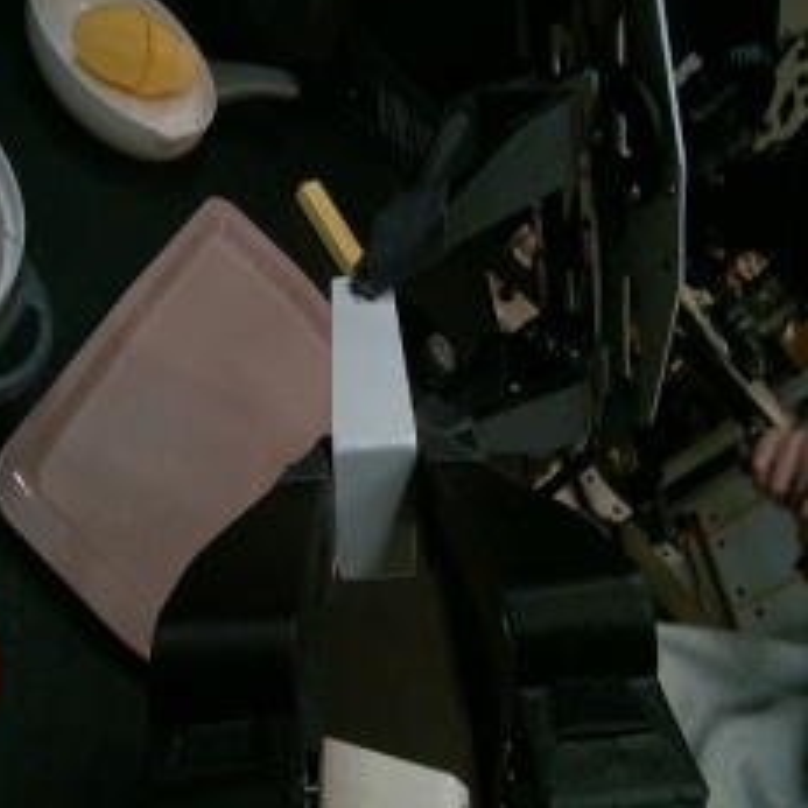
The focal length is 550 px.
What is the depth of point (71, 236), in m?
0.297
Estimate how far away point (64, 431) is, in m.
0.245
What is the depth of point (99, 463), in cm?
24.9
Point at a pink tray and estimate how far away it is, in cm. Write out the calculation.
Location: (208, 376)
Opposite edges: (56, 572), (298, 273)
Size in the image = sqrt((298 - 56)^2 + (572 - 273)^2) = 385 px
Physical size: about 22.1 cm
Distance from the camera = focal length * physical size / size in the image = 550 * 22.1 / 385 = 31.6 cm
